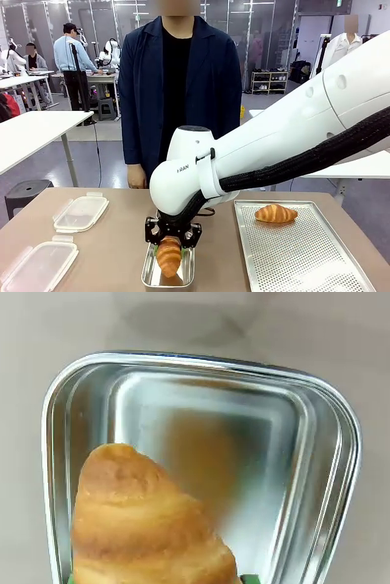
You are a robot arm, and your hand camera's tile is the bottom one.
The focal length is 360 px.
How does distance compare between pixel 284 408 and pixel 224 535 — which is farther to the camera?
pixel 224 535

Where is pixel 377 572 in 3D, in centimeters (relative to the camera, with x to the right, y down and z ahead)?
(12.1, 8.4, 20.0)

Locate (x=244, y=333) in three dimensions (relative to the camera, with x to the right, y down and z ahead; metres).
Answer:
(0.025, -0.051, 0.169)

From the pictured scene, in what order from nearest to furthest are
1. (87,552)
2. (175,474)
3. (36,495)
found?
(87,552) → (175,474) → (36,495)

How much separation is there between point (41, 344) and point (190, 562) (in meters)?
0.149

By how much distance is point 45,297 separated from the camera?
0.174m

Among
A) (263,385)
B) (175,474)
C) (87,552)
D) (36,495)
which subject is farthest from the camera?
(36,495)

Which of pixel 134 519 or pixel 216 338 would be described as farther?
pixel 216 338

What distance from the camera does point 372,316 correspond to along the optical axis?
0.158 m

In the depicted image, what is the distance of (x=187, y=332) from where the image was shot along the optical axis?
0.565ft

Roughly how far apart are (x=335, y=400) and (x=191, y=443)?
0.084 meters

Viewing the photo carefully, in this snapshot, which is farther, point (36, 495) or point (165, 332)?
point (36, 495)

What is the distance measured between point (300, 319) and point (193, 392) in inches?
2.56

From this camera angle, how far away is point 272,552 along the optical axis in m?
0.194

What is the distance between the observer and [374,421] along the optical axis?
17.3 cm

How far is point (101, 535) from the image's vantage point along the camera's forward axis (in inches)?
3.77

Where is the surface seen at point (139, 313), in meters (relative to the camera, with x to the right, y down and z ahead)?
(-0.027, -0.063, 0.172)

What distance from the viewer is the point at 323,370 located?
0.555ft

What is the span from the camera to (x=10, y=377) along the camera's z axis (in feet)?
0.626

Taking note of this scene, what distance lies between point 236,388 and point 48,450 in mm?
92

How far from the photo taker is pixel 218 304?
0.166 metres

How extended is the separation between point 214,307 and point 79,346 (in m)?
0.074

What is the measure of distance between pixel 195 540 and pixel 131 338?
115 mm
